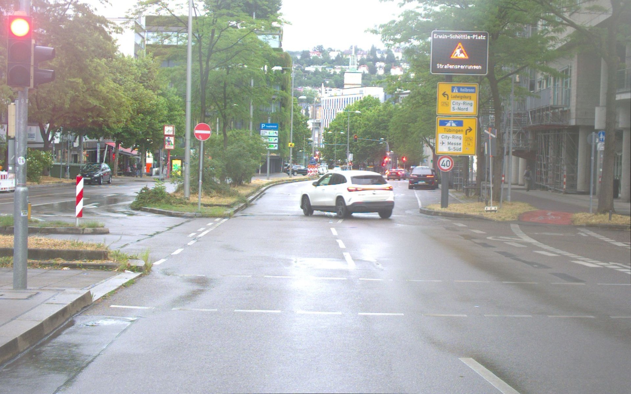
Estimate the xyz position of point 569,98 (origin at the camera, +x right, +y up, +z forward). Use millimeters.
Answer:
(16457, 6060, 72279)

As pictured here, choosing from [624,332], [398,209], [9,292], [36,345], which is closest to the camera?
[36,345]

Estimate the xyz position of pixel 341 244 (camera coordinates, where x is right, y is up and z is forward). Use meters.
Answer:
(0.62, -1.11, 24.76)

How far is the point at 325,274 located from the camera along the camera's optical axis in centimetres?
1721

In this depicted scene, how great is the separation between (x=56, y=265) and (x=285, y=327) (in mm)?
6249

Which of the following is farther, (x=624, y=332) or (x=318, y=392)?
(x=624, y=332)

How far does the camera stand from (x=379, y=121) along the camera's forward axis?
137 feet

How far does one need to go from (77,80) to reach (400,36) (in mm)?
32392

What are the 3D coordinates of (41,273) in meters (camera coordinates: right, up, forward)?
(-3.86, -1.14, 15.97)

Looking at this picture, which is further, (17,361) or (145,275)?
(145,275)

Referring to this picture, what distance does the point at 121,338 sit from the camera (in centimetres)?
1037

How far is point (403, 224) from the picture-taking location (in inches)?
1333

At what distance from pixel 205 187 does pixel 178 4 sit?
7801 millimetres

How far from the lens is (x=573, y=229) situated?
1303 inches

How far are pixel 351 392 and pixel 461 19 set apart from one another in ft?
142

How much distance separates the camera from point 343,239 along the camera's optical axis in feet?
87.5

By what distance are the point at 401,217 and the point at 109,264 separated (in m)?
21.7

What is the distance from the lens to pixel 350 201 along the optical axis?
37518 millimetres

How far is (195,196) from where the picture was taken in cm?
4244

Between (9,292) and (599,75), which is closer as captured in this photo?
(9,292)

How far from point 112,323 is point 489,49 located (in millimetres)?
31827

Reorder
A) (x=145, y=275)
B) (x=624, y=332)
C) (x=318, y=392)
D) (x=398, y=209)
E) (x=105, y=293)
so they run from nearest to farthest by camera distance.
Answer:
(x=318, y=392)
(x=624, y=332)
(x=105, y=293)
(x=145, y=275)
(x=398, y=209)

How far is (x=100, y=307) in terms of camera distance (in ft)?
40.6
